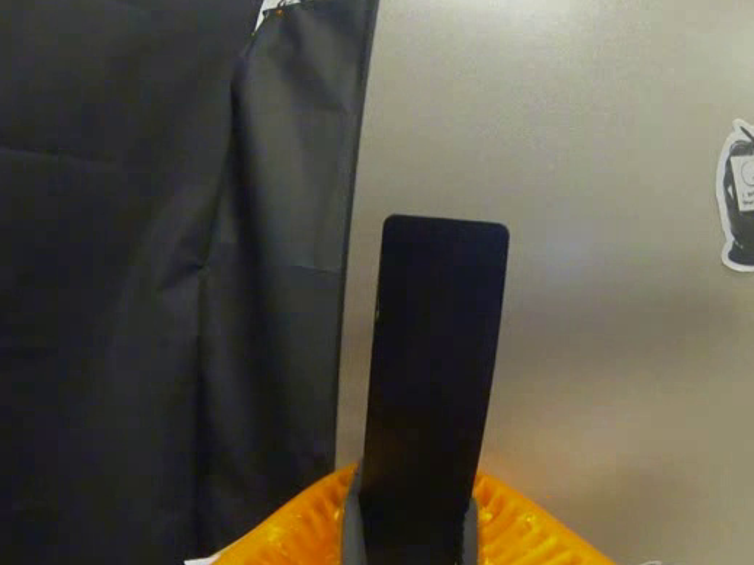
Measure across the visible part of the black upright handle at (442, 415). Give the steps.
Actual size: about 3.2 cm
Opposite edges: (366, 408), (485, 420)
Apparent size = sqrt((485 - 366)^2 + (420 - 408)^2) = 120 px
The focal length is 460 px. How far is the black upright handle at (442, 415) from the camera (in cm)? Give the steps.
Depth = focal length * actual size / apparent size = 460 * 3.2 / 120 = 12.3 cm
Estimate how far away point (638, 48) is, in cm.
13.3
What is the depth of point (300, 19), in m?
1.019
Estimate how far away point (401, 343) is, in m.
0.118
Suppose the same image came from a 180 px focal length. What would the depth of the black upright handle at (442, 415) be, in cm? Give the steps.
Depth = focal length * actual size / apparent size = 180 * 3.2 / 120 = 4.8 cm
